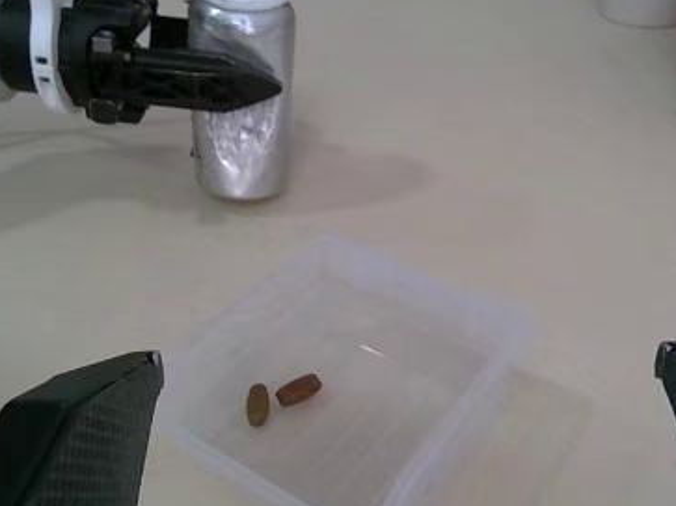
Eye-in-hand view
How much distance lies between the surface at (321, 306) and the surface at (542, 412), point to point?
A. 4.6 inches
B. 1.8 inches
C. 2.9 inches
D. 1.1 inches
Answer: A.
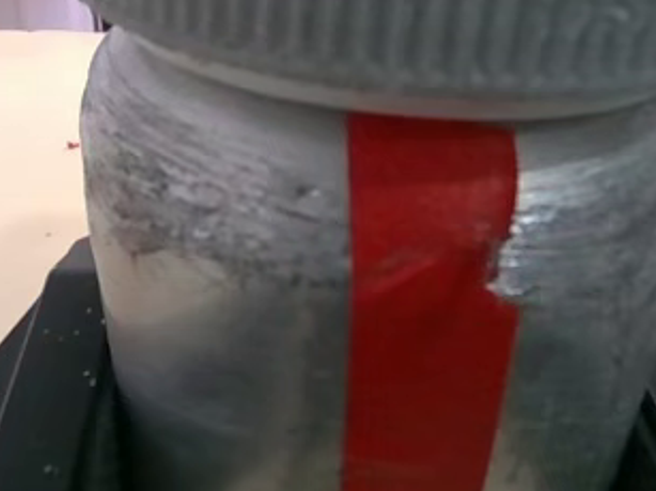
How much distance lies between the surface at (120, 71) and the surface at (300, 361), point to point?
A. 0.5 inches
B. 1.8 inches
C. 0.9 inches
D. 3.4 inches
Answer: C.
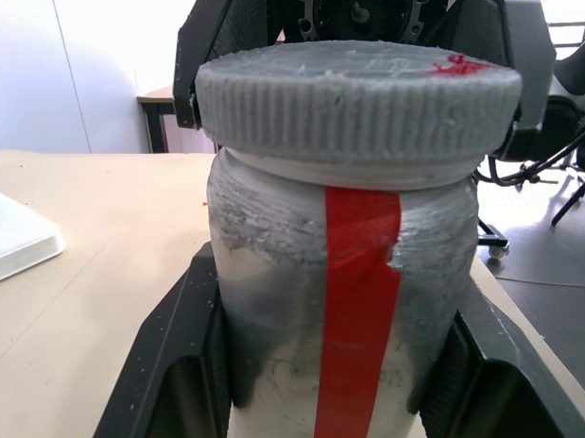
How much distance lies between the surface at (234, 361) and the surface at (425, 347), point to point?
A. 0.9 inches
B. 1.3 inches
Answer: B.
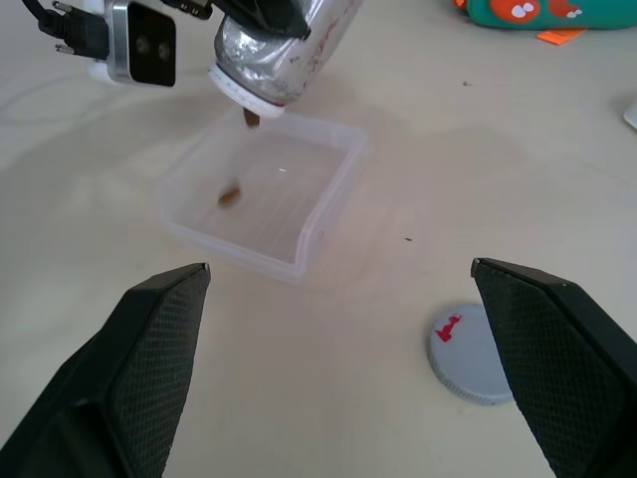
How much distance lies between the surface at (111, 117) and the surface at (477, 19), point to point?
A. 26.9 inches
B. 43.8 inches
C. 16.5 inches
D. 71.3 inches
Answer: C.
